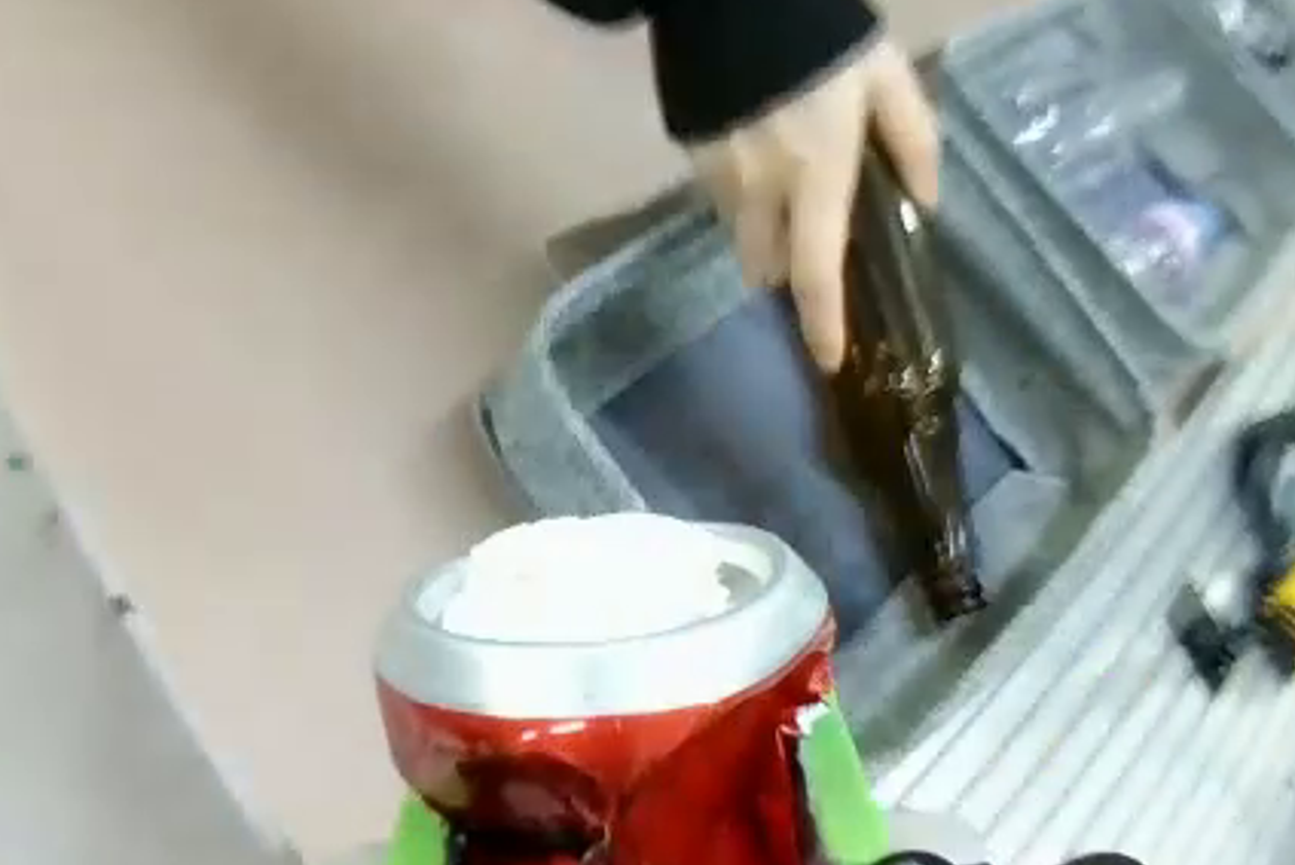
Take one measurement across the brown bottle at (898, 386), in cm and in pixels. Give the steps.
Physical size ≈ 6.0 cm
Endpoints: (835, 394), (956, 380)
Size in pixels = √((956 − 835)² + (394 − 380)²) = 122 px
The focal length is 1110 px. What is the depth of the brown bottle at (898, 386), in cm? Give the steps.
Depth = focal length × physical size ÷ size in pixels = 1110 × 6.0 ÷ 122 = 54.6 cm
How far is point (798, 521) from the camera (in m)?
0.508
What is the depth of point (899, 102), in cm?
40.5
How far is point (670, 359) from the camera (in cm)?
50.9
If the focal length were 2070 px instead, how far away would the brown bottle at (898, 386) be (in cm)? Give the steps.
Depth = focal length × physical size ÷ size in pixels = 2070 × 6.0 ÷ 122 = 101.8 cm
